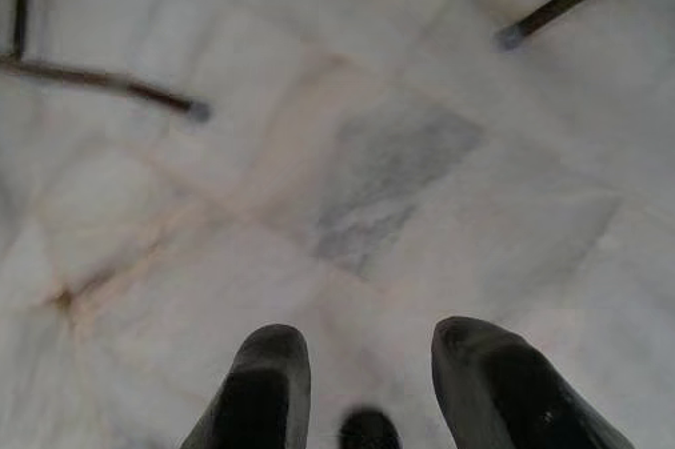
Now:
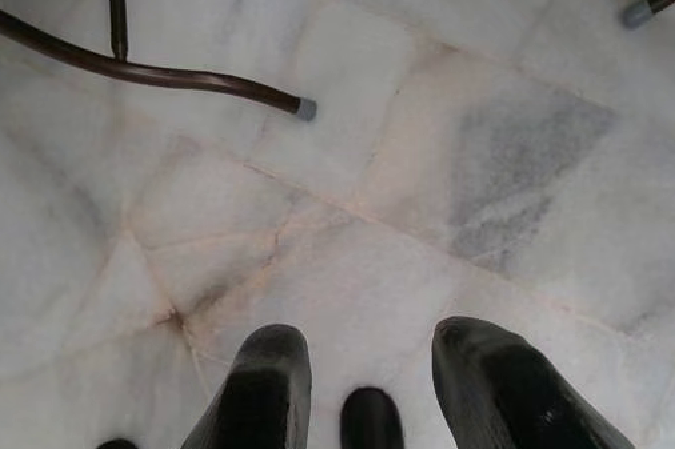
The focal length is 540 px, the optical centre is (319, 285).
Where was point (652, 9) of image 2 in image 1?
[523, 33]
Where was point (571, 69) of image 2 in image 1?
[447, 87]
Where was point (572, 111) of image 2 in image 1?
[444, 126]
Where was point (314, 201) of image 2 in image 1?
[198, 198]
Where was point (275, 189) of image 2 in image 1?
[165, 185]
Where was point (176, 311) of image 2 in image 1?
[66, 290]
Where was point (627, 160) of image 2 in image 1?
[490, 175]
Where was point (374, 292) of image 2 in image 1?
[242, 285]
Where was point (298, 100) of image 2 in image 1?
[188, 103]
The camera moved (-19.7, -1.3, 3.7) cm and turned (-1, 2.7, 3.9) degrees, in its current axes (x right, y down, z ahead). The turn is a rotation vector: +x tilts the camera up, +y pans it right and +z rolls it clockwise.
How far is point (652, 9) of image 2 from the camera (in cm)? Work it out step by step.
In image 1: (523, 33)
Lens distortion: small
Without the rotation = (523, 33) rotated by (1, -2.7, -3.9) degrees = (478, 13)
Parallax in x = 478 - 652 = -174 px
Pixels from centre = 478 - 319 = 159 px
Depth = (focal length × move right - pixels from centre × move ahead) / parallax = (540 × (-19.7) - 159 × 3.7) / (-174) = (-10638 - 588.3) / (-174) = -11226.3 / (-174) = 64.5 cm
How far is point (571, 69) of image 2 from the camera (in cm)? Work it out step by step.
In image 1: (447, 87)
Lens distortion: small
Without the rotation = (447, 87) rotated by (1, -2.7, -3.9) degrees = (407, 71)
Parallax in x = 407 - 571 = -164 px
Pixels from centre = 407 - 319 = 88 px
Depth = (focal length × move right - pixels from centre × move ahead) / parallax = (540 × (-19.7) - 88 × 3.7) / (-164) = (-10638 - 325.6) / (-164) = -10963.6 / (-164) = 66.9 cm
